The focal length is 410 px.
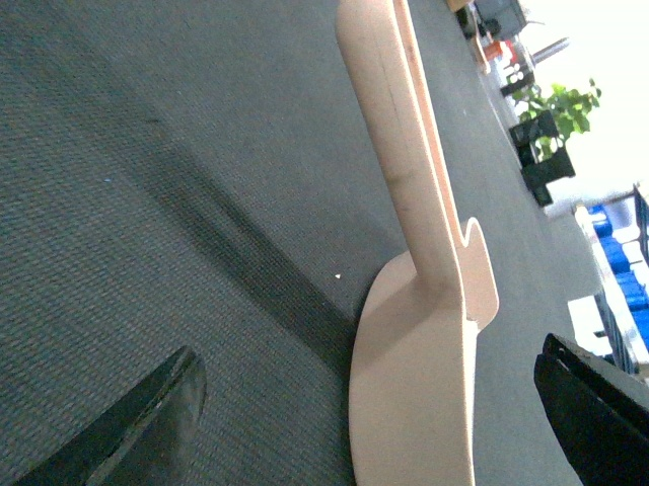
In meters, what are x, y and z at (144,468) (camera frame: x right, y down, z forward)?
(-0.036, 0.041, 0.077)

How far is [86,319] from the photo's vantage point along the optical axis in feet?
0.391

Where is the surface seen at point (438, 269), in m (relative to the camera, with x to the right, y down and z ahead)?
(0.042, 0.006, 0.164)

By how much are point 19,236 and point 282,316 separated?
10.2cm

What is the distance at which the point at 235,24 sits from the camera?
0.227 m

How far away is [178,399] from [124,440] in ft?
0.059

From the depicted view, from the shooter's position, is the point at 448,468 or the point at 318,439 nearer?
the point at 448,468

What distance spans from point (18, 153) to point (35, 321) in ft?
0.164

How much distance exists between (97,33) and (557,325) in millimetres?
956

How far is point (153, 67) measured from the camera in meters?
0.168

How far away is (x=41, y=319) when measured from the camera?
11.0 cm

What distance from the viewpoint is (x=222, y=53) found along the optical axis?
209 mm

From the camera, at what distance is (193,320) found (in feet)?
0.483

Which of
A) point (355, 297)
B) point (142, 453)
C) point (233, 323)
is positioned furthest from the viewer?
point (355, 297)

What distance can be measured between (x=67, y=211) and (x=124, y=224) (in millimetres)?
17

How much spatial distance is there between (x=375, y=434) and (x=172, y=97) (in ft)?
0.553

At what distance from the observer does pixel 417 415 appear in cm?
16.4

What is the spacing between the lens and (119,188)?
0.456ft

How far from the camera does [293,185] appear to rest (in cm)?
22.2

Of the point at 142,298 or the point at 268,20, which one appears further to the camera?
the point at 268,20

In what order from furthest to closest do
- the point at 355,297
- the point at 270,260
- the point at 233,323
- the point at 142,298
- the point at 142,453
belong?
the point at 355,297 > the point at 270,260 > the point at 233,323 > the point at 142,298 > the point at 142,453

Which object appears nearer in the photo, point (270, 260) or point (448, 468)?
point (448, 468)

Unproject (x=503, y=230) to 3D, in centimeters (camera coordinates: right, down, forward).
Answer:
(28.1, -4.1, 67.7)
